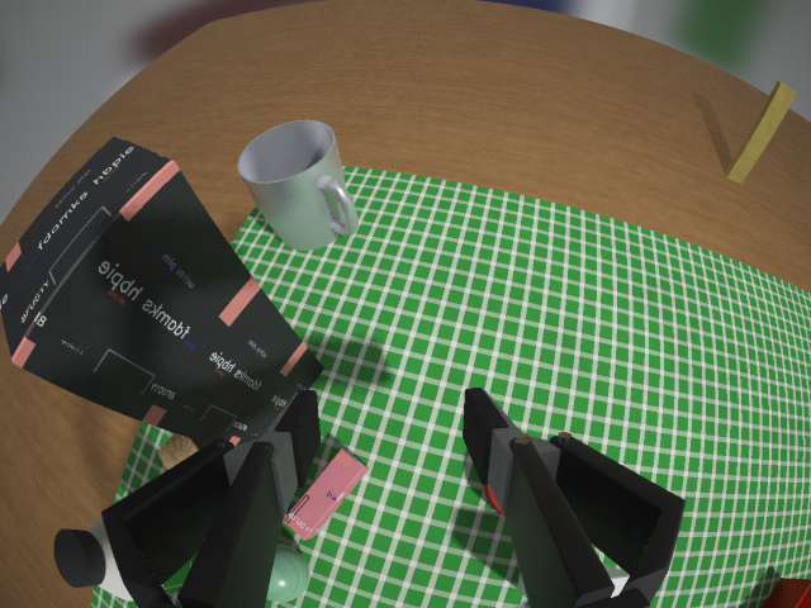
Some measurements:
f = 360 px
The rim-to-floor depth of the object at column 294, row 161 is 8.3 cm.
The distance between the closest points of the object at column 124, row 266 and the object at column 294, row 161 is 7.1 cm.
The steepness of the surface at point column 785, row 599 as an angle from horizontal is 90°.
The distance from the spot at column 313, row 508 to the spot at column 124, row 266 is 17.3 cm.
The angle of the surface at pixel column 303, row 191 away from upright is 1°.
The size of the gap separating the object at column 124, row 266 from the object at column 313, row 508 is 4.6 cm.
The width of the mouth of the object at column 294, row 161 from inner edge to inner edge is 7.6 cm.
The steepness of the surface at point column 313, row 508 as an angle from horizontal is 0°.
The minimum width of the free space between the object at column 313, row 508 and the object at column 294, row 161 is 15.8 cm.
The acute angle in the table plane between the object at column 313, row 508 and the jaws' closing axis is 52°.
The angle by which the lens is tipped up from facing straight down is 29°.
